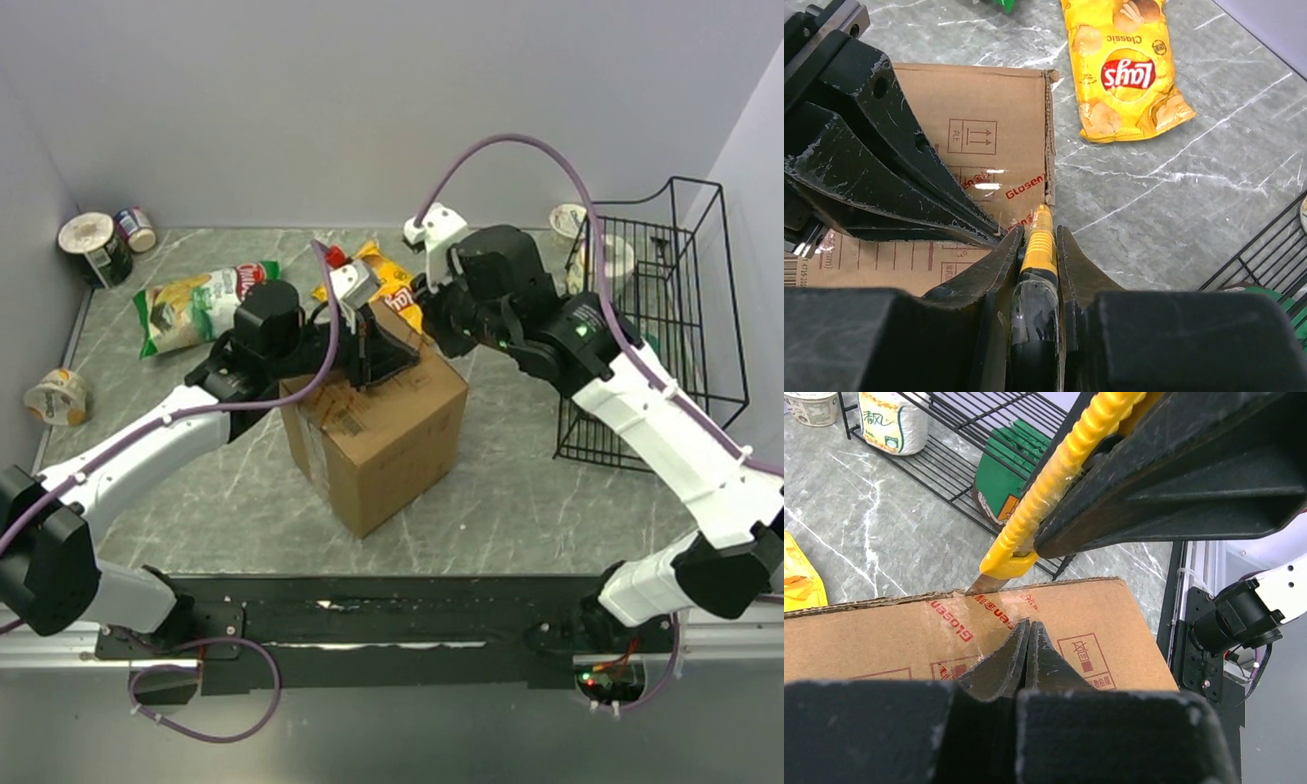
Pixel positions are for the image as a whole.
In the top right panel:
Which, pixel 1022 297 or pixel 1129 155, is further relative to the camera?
pixel 1129 155

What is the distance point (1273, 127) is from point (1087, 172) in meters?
0.32

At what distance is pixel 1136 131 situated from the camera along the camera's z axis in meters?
0.46

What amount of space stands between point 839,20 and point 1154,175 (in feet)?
1.44

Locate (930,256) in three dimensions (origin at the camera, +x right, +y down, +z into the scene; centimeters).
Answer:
(-7.3, 3.8, 19.3)

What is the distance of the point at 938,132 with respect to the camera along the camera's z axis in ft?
0.65

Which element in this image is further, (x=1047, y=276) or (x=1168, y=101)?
(x=1168, y=101)

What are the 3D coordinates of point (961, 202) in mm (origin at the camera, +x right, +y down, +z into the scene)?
(-46, 4, 164)

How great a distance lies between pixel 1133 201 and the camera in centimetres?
47.9

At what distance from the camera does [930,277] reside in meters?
0.19

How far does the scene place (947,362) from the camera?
0.05 m

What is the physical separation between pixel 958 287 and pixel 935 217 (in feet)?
0.26

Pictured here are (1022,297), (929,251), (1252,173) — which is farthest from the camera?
(1252,173)

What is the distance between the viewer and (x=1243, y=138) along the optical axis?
507mm

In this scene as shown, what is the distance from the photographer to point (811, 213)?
12.7cm

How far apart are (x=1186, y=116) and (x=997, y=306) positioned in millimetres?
450

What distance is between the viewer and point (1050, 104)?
21.5 centimetres
